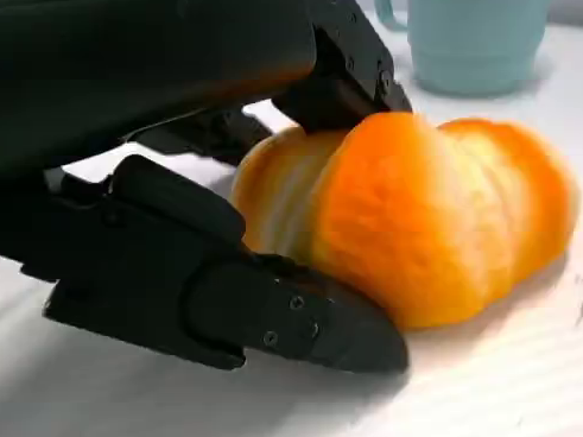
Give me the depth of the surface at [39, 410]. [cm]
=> 12.9
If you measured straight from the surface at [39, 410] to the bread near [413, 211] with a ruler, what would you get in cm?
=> 11.0
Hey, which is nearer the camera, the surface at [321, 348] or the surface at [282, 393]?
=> surface at [321, 348]
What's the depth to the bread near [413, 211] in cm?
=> 10.5
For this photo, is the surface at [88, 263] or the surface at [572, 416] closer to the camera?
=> surface at [88, 263]
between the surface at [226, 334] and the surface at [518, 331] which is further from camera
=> surface at [518, 331]
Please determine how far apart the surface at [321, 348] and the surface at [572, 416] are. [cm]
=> 6.0
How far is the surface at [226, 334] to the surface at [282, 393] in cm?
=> 3.9
